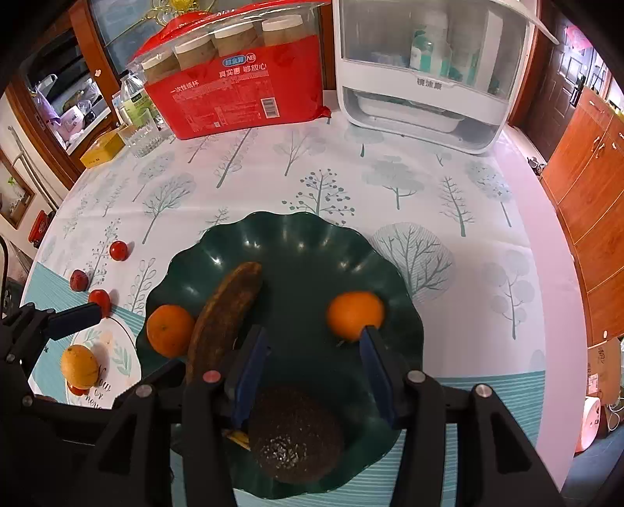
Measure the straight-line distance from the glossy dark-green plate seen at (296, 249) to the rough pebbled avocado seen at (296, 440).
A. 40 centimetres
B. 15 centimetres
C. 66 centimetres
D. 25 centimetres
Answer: B.
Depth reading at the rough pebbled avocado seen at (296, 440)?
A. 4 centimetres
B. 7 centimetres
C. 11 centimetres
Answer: C.
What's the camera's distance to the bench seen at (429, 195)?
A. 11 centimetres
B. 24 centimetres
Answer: B.
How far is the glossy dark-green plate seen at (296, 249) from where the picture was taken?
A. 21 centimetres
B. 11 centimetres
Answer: A.
